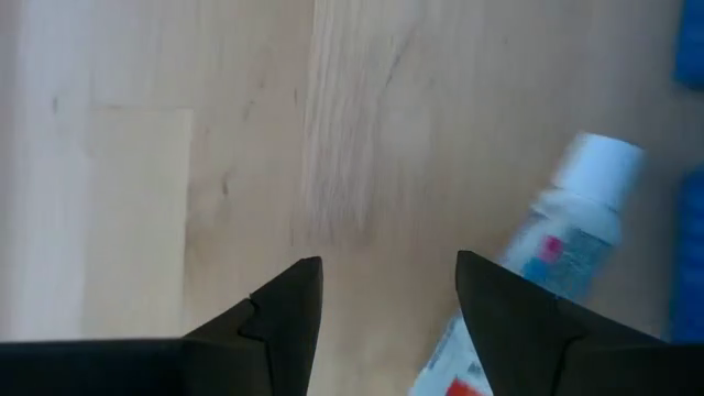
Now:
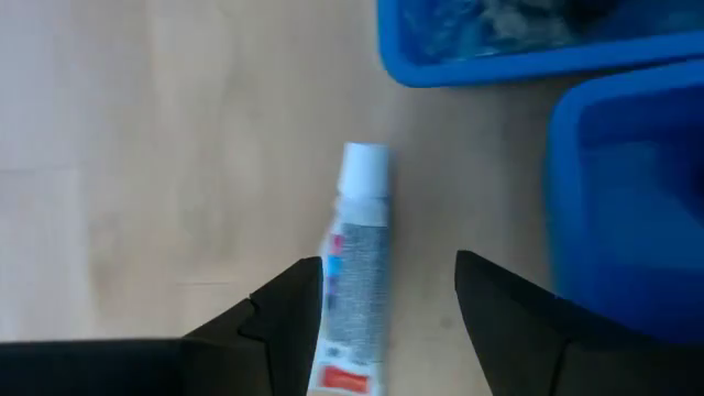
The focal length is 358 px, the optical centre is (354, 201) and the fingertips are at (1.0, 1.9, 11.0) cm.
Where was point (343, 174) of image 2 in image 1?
[569, 166]
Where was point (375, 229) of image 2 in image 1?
[599, 242]
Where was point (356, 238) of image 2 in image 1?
[574, 247]
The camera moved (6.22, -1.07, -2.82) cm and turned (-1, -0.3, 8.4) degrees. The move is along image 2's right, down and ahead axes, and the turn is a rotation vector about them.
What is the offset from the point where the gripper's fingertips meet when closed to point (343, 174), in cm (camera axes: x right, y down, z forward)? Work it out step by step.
In image 1: (569, 166)
Lens distortion: small
Without the rotation = (569, 166) rotated by (1, 0.3, -8.4) degrees = (564, 128)
Shift in x = 564 - 343 = 221 px
Pixels from centre = 564 - 354 = 210 px
Depth = (focal length × move right - pixels from centre × move ahead) / shift = (358 × 6.22 - 210 × (-2.82)) / 221 = (2226.76 - (-592.2)) / 221 = 2818.96 / 221 = 12.8 cm
Right of the camera = (x - centre x) × depth / focal length = (343 - 354) × 12.8 / 358 = -0.4 cm
Down from the camera = (y - centre y) × depth / focal length = (174 - 201) × 12.8 / 358 = -1.0 cm
Offset = (right, down, depth) - fingertips = (-0.4, -1.0, 12.8) - (1.0, 1.9, 11.0) = (-1.4, -2.9, 1.8) cm
If I closed now, would that point be between the fingertips? no
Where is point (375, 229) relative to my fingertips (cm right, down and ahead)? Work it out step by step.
In image 1: (599, 242)
Lens distortion: small
Without the rotation = (599, 242) rotated by (1, 0.3, -8.4) degrees = (604, 199)
Shift in x = 604 - 375 = 229 px
Pixels from centre = 604 - 354 = 250 px
Depth = (focal length × move right - pixels from centre × move ahead) / shift = (358 × 6.22 - 250 × (-2.82)) / 229 = (2226.76 - (-705)) / 229 = 2931.76 / 229 = 12.8 cm
Right of the camera = (x - centre x) × depth / focal length = (375 - 354) × 12.8 / 358 = 0.8 cm
Down from the camera = (y - centre y) × depth / focal length = (229 - 201) × 12.8 / 358 = 1.0 cm
Offset = (right, down, depth) - fingertips = (0.8, 1.0, 12.8) - (1.0, 1.9, 11.0) = (-0.2, -0.9, 1.8) cm
If I closed now, would that point be between the fingertips? no
